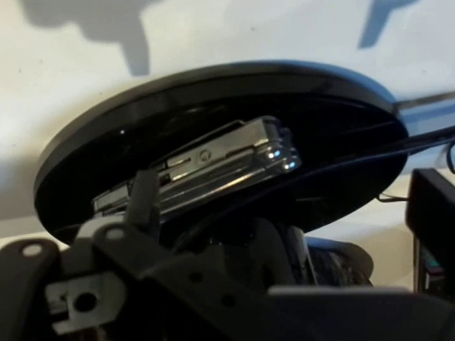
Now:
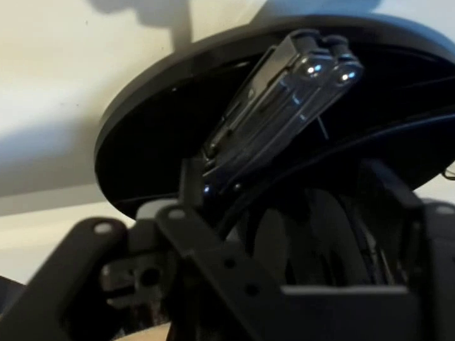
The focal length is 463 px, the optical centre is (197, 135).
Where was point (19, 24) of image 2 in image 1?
out of view
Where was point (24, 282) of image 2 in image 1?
out of view
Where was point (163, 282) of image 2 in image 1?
on the gripper
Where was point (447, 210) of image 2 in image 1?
on the gripper
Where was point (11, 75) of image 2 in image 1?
out of view
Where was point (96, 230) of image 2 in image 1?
on the gripper
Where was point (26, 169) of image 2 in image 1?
out of view
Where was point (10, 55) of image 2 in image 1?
out of view
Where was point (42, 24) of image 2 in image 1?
out of view
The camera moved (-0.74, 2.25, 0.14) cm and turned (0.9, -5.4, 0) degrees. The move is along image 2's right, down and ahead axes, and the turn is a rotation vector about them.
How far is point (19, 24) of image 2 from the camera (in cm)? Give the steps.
In image 1: out of view, so can't triangulate
Depth ≈ 17.7 cm
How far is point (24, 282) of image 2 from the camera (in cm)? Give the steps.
In image 1: out of view, so can't triangulate
Depth ≈ 39.8 cm
